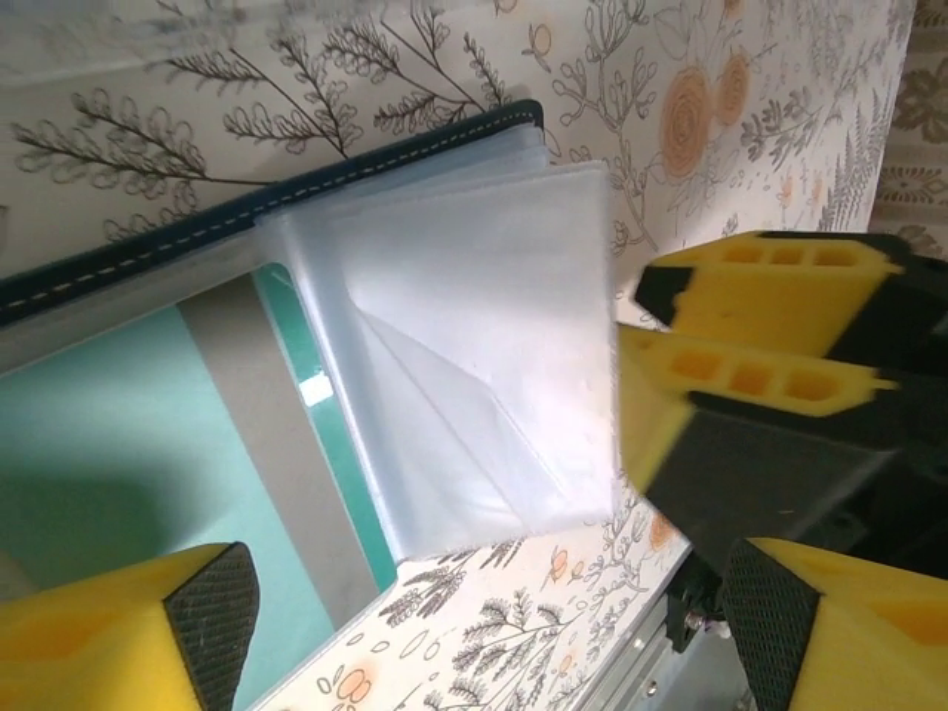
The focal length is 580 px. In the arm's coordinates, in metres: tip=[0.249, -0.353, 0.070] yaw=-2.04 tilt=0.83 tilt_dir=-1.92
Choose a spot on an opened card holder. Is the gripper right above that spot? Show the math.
Opened card holder: at (296, 196)
Spot straight below the gripper: (337, 473)
Error right in the picture: about 0.003 m
Error up in the picture: about 0.056 m
Picture right, in the arm's axes = (cos(yaw), sin(yaw)) = (cos(-2.04), sin(-2.04)) = (-0.452, -0.892)
Picture up, in the arm's axes = (-sin(yaw), cos(yaw)) = (0.892, -0.452)
Move = error right * picture right + error up * picture up = 0.003 * (-0.452, -0.892) + 0.056 * (0.892, -0.452) = (0.049, -0.028) m
New position = tip + move = (0.249, -0.353) + (0.049, -0.028) = (0.298, -0.381) m
Length of the move = sqrt(0.049^2 + (-0.028)^2) = 0.056 m
Lined up (within 0.02 m)? 0.056 >= 0.02, so no
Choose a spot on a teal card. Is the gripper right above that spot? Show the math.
Teal card: at (104, 445)
Spot straight below the gripper: (337, 473)
Error right in the picture: about -0.040 m
Error up in the picture: about 0.023 m
Picture right, in the arm's axes = (cos(yaw), sin(yaw)) = (cos(-2.04), sin(-2.04)) = (-0.452, -0.892)
Picture up, in the arm's axes = (-sin(yaw), cos(yaw)) = (0.892, -0.452)
Move = error right * picture right + error up * picture up = -0.040 * (-0.452, -0.892) + 0.023 * (0.892, -0.452) = (0.039, 0.025) m
New position = tip + move = (0.249, -0.353) + (0.039, 0.025) = (0.288, -0.328) m
Length of the move = sqrt(0.039^2 + 0.025^2) = 0.046 m
Lined up (within 0.02 m)? 0.046 >= 0.02, so no
